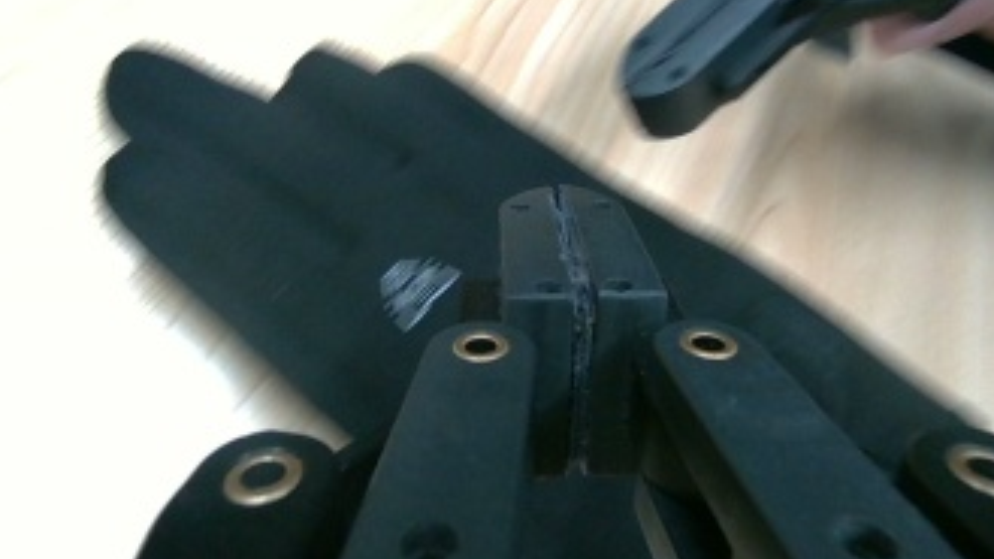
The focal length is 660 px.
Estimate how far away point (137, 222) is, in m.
0.15
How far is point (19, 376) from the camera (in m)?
0.15
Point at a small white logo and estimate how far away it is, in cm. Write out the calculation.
Position in the image: (415, 279)
Opposite edges: (388, 311), (437, 262)
Span in pixels = sqrt((437 - 388)^2 + (311 - 262)^2) = 69 px
True span ≈ 1.6 cm
Distance = focal length * true span / span in pixels = 660 * 1.6 / 69 = 15.3 cm
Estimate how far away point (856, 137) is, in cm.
25.9
